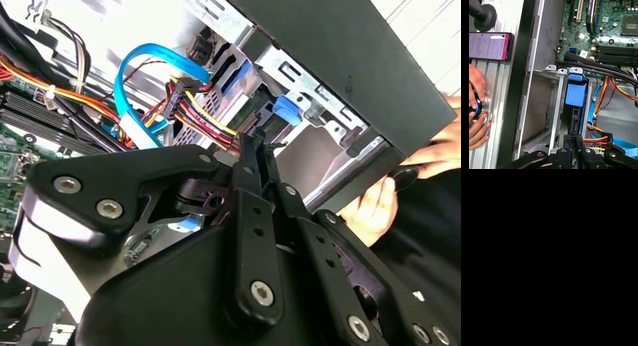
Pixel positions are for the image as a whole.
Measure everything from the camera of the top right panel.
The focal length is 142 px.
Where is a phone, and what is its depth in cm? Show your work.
Location: (487, 46)
Opposite edges: (487, 59), (489, 32)
Size in pixels = √((489 - 487)² + (59 - 32)²) = 27 px
Real size ≈ 7.9 cm
Distance from the camera = focal length · real size / size in pixels = 142 · 7.9 / 27 = 41.5 cm
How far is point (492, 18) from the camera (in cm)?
40.4
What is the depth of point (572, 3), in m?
0.331
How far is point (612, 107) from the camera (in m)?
0.317
